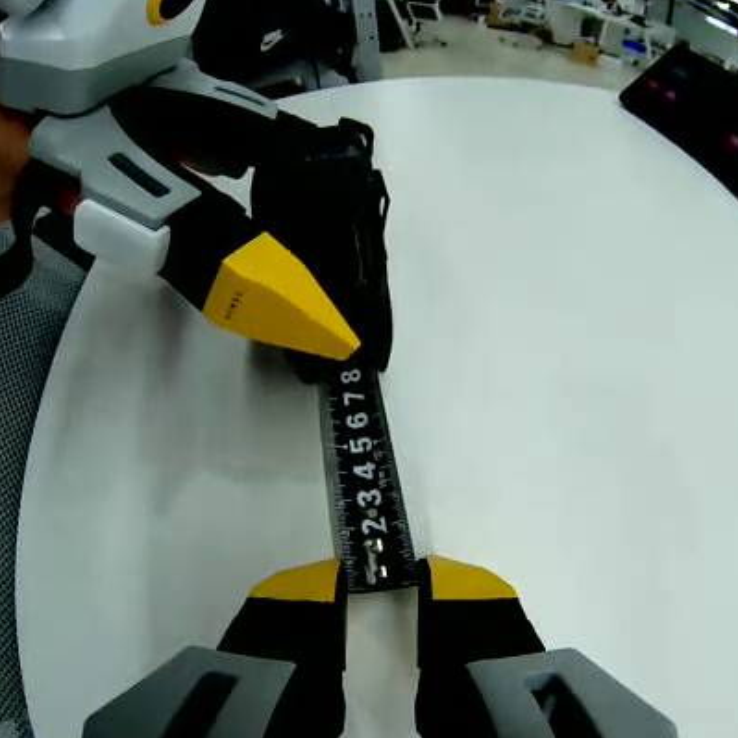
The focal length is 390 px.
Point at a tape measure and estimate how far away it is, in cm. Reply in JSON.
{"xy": [376, 555], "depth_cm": 10.7}
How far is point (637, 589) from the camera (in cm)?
10.9
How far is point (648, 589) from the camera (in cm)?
10.8
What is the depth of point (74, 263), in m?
0.247
